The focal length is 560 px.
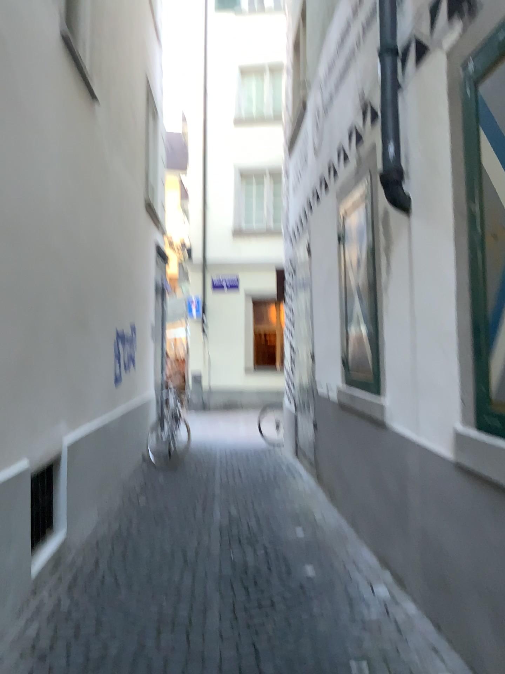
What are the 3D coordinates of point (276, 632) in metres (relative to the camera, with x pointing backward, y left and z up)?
(-2.78, -0.12, -1.50)

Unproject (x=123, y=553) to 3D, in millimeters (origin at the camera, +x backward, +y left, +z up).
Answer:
(-3834, 875, -1528)

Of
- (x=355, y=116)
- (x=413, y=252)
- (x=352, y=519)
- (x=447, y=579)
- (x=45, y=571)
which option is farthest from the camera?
(x=352, y=519)

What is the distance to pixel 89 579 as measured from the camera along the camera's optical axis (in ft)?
10.9

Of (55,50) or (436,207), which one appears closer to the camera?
(436,207)

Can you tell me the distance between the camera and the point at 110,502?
16.1ft

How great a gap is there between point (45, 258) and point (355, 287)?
2.20 metres

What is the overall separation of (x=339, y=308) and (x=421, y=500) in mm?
2128

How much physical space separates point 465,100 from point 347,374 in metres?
2.60

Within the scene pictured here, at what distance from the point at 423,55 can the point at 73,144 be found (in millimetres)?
2556

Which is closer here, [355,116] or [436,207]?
[436,207]

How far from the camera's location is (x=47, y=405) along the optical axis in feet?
11.2

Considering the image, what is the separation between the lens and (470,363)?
2.35 meters

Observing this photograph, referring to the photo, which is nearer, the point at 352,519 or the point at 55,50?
the point at 55,50

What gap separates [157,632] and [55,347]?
1.79 meters

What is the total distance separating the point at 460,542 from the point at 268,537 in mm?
2117

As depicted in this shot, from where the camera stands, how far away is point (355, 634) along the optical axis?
2.71m

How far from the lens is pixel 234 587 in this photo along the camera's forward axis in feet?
11.0

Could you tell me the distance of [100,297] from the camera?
4992mm

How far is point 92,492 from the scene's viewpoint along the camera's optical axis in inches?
174

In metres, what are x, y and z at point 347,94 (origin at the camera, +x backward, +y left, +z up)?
(-4.28, -0.73, 1.79)

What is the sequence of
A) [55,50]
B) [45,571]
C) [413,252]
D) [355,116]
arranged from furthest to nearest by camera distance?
1. [355,116]
2. [55,50]
3. [45,571]
4. [413,252]

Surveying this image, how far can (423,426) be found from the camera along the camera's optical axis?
2904 millimetres
